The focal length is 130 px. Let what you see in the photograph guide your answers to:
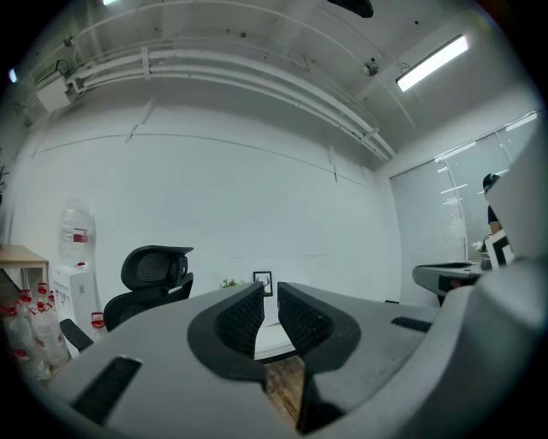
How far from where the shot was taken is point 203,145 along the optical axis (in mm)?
1076

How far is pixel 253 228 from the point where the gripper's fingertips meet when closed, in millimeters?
1016

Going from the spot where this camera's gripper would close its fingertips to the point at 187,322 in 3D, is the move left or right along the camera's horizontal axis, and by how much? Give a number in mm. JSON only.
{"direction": "left", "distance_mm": 51}

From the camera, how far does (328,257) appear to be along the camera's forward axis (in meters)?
1.359

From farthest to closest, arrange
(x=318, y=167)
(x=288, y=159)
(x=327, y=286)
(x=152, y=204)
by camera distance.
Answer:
(x=318, y=167) → (x=288, y=159) → (x=327, y=286) → (x=152, y=204)

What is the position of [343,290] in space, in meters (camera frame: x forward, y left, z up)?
(1.360, -0.870, -0.863)

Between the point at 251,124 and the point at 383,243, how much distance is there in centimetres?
284.1

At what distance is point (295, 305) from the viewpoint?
0.268ft

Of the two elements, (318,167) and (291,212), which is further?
(318,167)

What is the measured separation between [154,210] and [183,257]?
2.376 ft

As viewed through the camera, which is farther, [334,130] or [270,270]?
[334,130]

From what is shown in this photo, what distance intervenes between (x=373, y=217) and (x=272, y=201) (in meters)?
1.918

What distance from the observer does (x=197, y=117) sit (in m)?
1.101

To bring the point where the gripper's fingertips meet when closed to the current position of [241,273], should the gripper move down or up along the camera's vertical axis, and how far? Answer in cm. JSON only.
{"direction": "down", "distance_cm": 37.8}

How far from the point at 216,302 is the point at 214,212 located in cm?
104.5

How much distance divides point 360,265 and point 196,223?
80.34 inches

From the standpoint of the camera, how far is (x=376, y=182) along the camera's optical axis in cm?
227.9

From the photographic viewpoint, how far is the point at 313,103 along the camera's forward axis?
48.88 inches

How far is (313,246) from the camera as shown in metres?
1.313

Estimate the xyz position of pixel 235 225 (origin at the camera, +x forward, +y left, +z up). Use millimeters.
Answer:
(1054, 315, -50)

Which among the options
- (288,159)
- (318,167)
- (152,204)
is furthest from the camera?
(318,167)

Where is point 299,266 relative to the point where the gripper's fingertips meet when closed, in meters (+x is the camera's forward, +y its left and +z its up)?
(1.093, -0.249, -0.396)

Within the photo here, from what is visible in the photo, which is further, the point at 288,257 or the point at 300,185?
the point at 300,185

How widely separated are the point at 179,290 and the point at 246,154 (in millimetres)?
1258

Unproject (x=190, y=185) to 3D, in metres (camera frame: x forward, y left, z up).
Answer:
(0.971, 0.695, 0.290)

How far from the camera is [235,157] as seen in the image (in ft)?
3.869

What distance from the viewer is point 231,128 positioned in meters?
1.237
